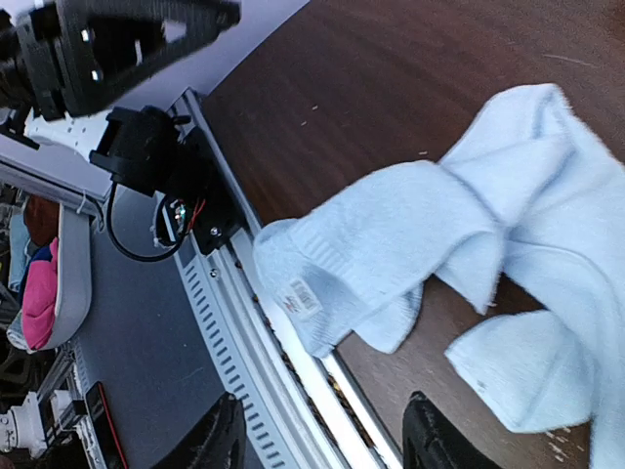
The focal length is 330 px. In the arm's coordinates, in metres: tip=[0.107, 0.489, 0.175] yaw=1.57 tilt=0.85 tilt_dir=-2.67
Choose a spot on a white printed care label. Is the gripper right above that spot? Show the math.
White printed care label: pixel (298, 298)
Going straight down, the gripper lands at: (426, 362)
Error right in the image ≈ -0.079 m
Error up in the image ≈ 0.052 m
Image right, in the arm's axes = (cos(yaw), sin(yaw)) = (cos(1.57), sin(1.57)) = (0.001, 1.000)
Image up, in the arm's axes = (-sin(yaw), cos(yaw)) = (-1.000, 0.001)
Move = error right · image right + error up · image up = -0.079 · (0.001, 1.000) + 0.052 · (-1.000, 0.001) = (-0.052, -0.079) m
Goal = tip + move = (0.107, 0.489) + (-0.052, -0.079) = (0.055, 0.410) m
Length of the move = √((-0.052)² + (-0.079)²) = 0.095 m
Lined up (within 0.02 m)? 0.095 ≥ 0.02, so no
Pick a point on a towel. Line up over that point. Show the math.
Towel: pixel (521, 200)
Going straight down, the gripper lands at: (426, 362)
Error right in the image ≈ 0.084 m
Error up in the image ≈ 0.097 m
Image right, in the arm's axes = (cos(yaw), sin(yaw)) = (cos(1.57), sin(1.57)) = (0.001, 1.000)
Image up, in the arm's axes = (-sin(yaw), cos(yaw)) = (-1.000, 0.001)
Move = error right · image right + error up · image up = 0.084 · (0.001, 1.000) + 0.097 · (-1.000, 0.001) = (-0.097, 0.084) m
Goal = tip + move = (0.107, 0.489) + (-0.097, 0.084) = (0.010, 0.573) m
Length of the move = √((-0.097)² + 0.084²) = 0.128 m
Lined up before moving (within 0.02 m)? 0.128 ≥ 0.02, so no
